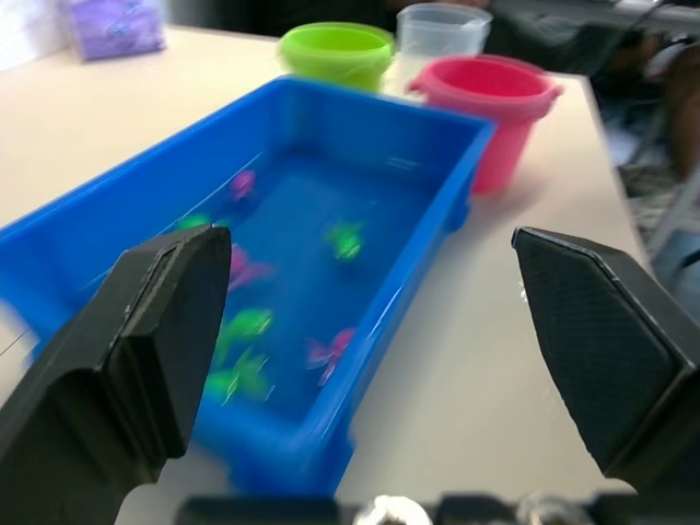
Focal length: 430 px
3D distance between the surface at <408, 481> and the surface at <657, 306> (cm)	15.6
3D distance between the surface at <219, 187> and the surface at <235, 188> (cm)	1.7
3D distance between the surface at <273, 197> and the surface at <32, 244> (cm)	17.1
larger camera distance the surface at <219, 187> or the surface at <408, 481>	surface at <219, 187>
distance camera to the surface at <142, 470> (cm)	6.5
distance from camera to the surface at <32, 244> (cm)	21.2
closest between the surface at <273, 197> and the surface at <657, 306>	surface at <657, 306>
